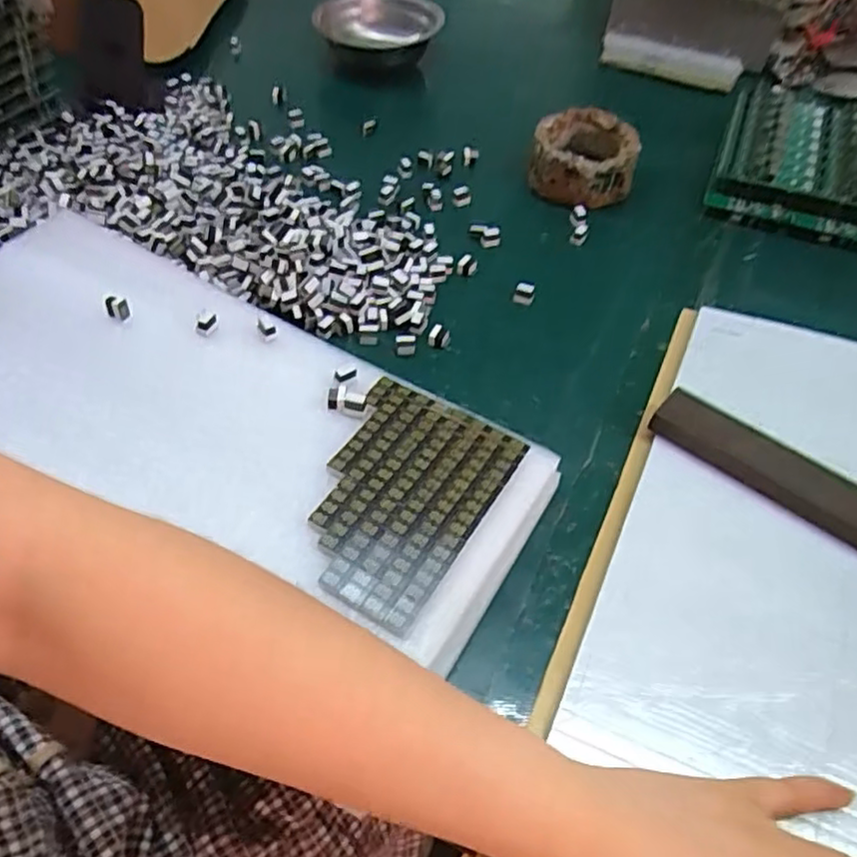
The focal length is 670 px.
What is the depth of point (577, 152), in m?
0.541
